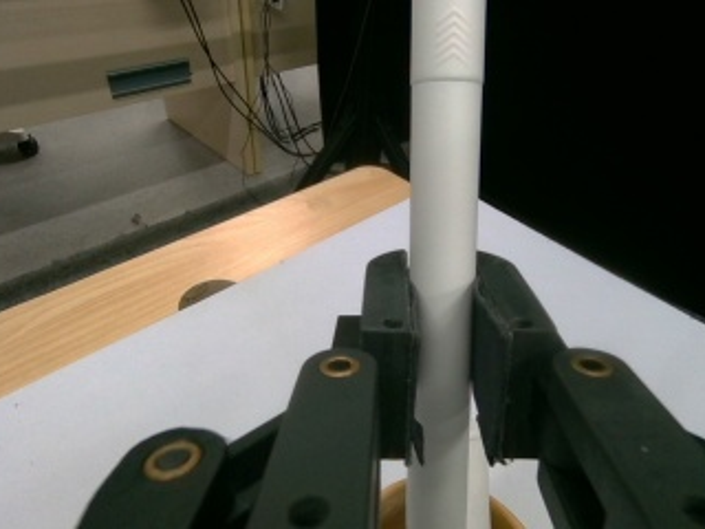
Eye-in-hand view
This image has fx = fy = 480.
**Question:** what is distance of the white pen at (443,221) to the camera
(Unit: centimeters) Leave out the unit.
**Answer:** 8.8

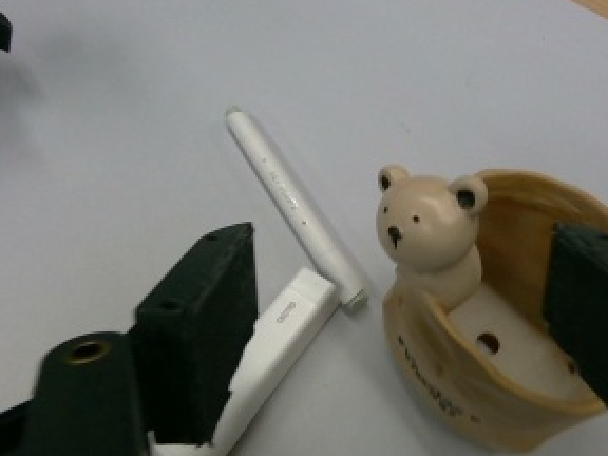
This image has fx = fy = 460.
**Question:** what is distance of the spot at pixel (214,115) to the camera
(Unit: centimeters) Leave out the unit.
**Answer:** 29.2

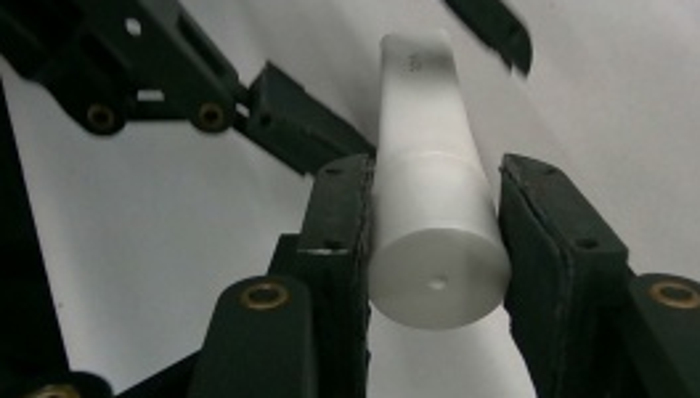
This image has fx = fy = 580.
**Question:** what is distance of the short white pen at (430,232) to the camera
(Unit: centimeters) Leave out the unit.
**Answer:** 7.7

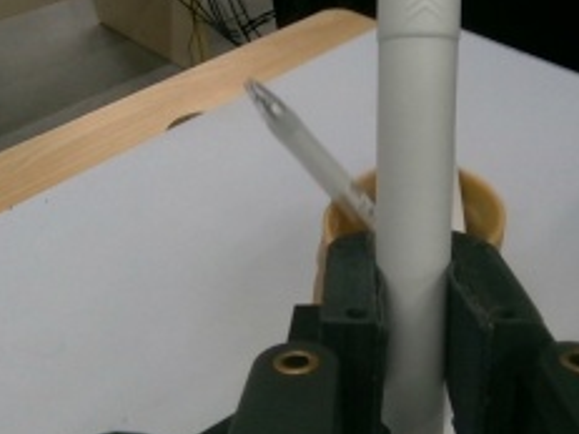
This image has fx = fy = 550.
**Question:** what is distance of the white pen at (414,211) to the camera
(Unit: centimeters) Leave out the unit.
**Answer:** 8.8

